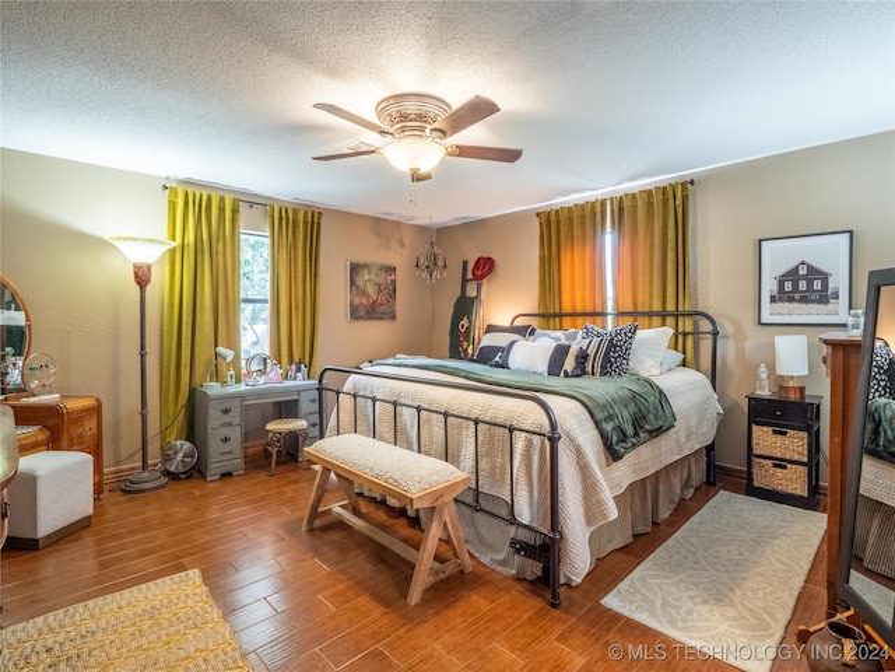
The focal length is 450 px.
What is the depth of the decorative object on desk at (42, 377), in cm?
309.0
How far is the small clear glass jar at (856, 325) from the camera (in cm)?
264.1
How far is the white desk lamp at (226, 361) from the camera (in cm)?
385.5
